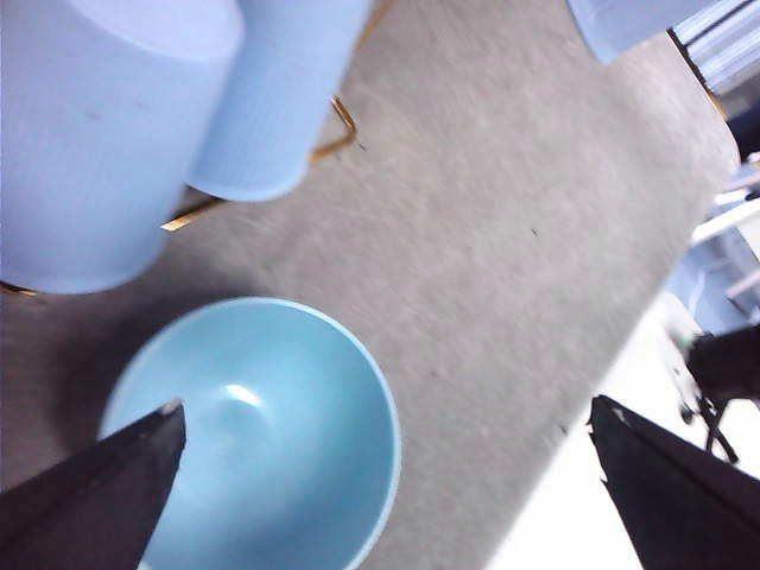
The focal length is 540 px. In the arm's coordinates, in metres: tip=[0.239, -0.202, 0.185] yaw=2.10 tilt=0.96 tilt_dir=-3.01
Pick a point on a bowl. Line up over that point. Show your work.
Bowl: at (286, 483)
Going straight down, the gripper lands at: (224, 496)
Offset right in the image ≈ 0.027 m
Offset up in the image ≈ 0.006 m
Image right, in the arm's axes = (cos(yaw), sin(yaw)) = (cos(2.10), sin(2.10)) = (-0.505, 0.863)
Image up, in the arm's axes = (-sin(yaw), cos(yaw)) = (-0.863, -0.505)
Move = offset right · image right + offset up · image up = 0.027 · (-0.505, 0.863) + 0.006 · (-0.863, -0.505) = (-0.019, 0.020) m
New position = tip + move = (0.239, -0.202) + (-0.019, 0.020) = (0.220, -0.182) m
Distance to move = √((-0.019)² + 0.020²) = 0.028 m
Already lined up (within 0.02 m)? 0.028 ≥ 0.02, so no
